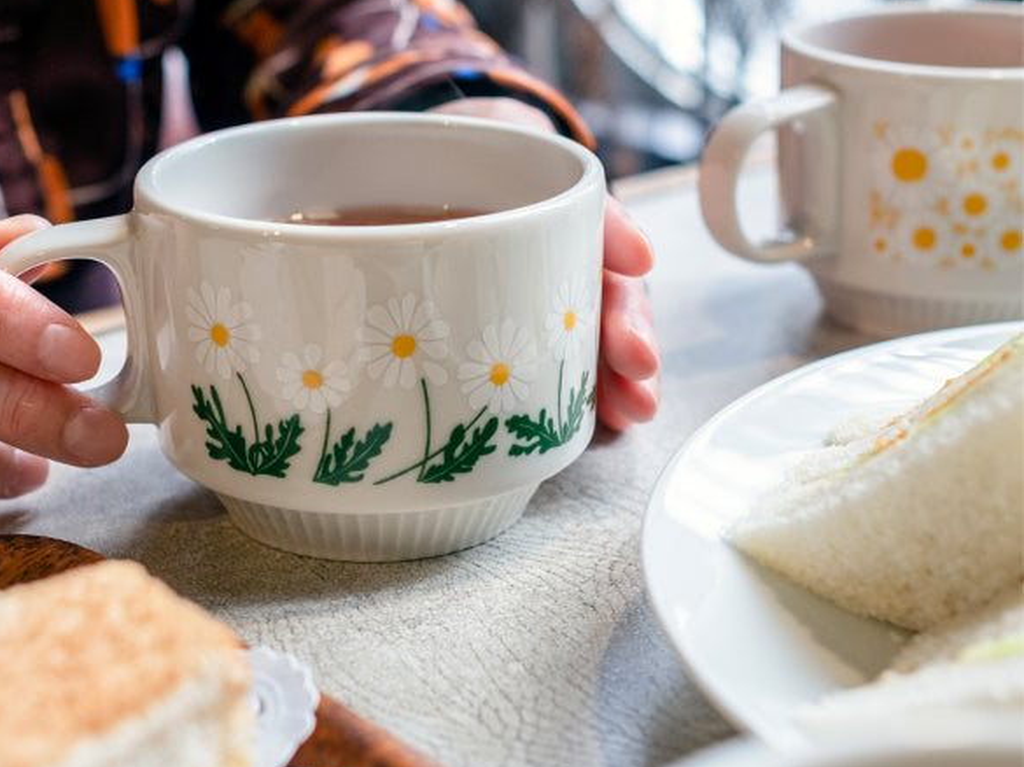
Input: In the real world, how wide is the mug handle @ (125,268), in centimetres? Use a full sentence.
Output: The real-world width of the mug handle @ (125,268) is close to 2.5 cm.
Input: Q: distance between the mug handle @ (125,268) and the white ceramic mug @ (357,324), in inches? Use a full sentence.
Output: The white ceramic mug @ (357,324) lies at a distance from the mug handle @ (125,268) of about 2.1 in.
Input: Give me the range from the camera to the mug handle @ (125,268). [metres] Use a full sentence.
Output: From the lens, the mug handle @ (125,268) is about 0.408 m away.
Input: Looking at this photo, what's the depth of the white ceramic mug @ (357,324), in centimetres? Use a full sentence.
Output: Relative to the camera, the white ceramic mug @ (357,324) sits at a depth of 38.1 cm.
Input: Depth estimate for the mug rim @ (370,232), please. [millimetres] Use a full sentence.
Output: From the viewpoint of this photo, the mug rim @ (370,232) is 377 mm away.
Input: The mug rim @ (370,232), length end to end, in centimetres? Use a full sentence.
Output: From one end to the other, the mug rim @ (370,232) is roughly 8.6 cm.
